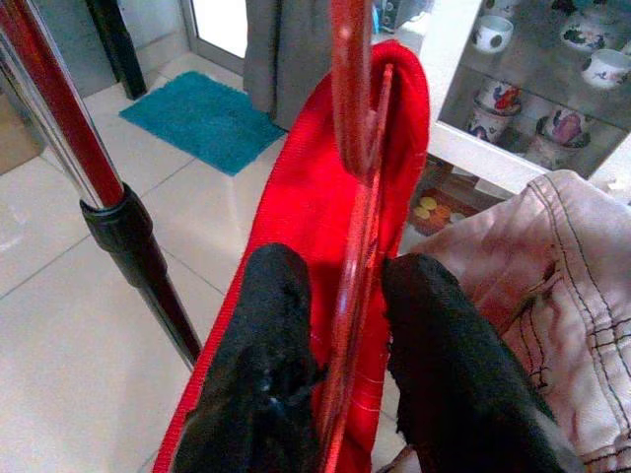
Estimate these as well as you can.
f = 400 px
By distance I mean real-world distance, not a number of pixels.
Operator: From point [595, 74], how far is point [60, 104]? Roughly is fine.
Robot: 62 cm
Operator: Roughly how far is point [474, 21] from point [519, 223] in the actual scene? Roughly is fine.
Robot: 38 cm
Operator: what depth is point [519, 223] at
Roughly is fine.
Robot: 25 cm
Operator: How far off is point [506, 151] from point [196, 267]? Roughly is fine.
Robot: 72 cm
Operator: Range to point [60, 104]? Roughly is fine.
Robot: 16 cm
Operator: how far away is point [474, 21] from the camera in this shot
Roughly is fine.
Robot: 51 cm
